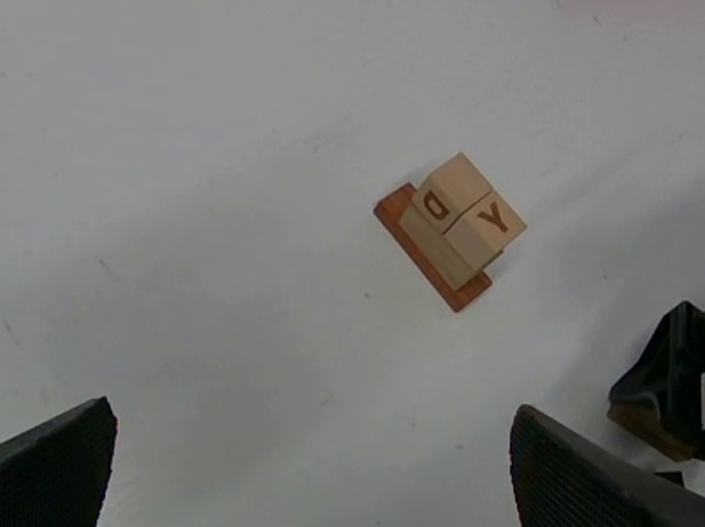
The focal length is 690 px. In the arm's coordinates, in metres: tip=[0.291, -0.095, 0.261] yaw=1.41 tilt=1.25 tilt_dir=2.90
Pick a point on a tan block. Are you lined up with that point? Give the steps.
Tan block: at (456, 185)
Where the gripper would land if lowered straight down: (221, 520)
Offset right in the image ≈ 0.117 m
Offset up in the image ≈ 0.185 m
Image right, in the arm's axes = (cos(yaw), sin(yaw)) = (cos(1.41), sin(1.41)) = (0.160, 0.987)
Image up, in the arm's axes = (-sin(yaw), cos(yaw)) = (-0.987, 0.160)
Move = offset right × image right + offset up × image up = 0.117 × (0.160, 0.987) + 0.185 × (-0.987, 0.160) = (-0.164, 0.145) m
Target = tip + move = (0.291, -0.095) + (-0.164, 0.145) = (0.127, 0.050) m
Length of the move = √((-0.164)² + 0.145²) = 0.219 m
Lined up (within 0.02 m)? 0.219 ≥ 0.02, so no
